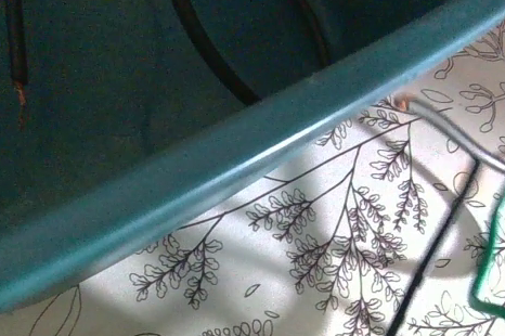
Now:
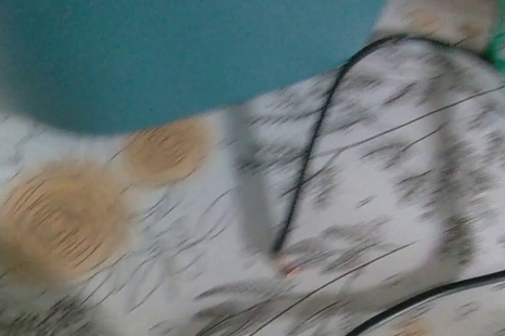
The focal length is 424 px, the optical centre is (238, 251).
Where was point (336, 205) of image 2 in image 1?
[215, 297]
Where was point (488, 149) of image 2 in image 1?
[400, 204]
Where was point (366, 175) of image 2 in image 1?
[255, 250]
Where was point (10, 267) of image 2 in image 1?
out of view
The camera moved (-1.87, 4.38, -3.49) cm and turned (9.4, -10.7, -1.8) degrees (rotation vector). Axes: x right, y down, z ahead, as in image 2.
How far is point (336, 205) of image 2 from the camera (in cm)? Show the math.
Match in image 1: (215, 297)
Lens distortion: small
Without the rotation = (215, 297) rotated by (-9.4, 10.7, 1.8) degrees = (293, 371)
Parallax in y = 371 − 205 = 166 px
Pixels from centre = 371 − 251 = 120 px
Depth = (focal length × move down − pixels from centre × move ahead) / parallax = (424 × 4.38 − 120 × (-3.49)) / 166 = (1857.12 − (-418.8)) / 166 = 2275.92 / 166 = 13.7 cm
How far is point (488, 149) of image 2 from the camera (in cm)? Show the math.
Match in image 1: (400, 204)
Lens distortion: small
Without the rotation = (400, 204) rotated by (-9.4, 10.7, 1.8) degrees = (499, 280)
Parallax in y = 280 − 149 = 131 px
Pixels from centre = 280 − 251 = 29 px
Depth = (focal length × move down − pixels from centre × move ahead) / parallax = (424 × 4.38 − 29 × (-3.49)) / 131 = (1857.12 − (-101.21)) / 131 = 1958.33 / 131 = 14.9 cm
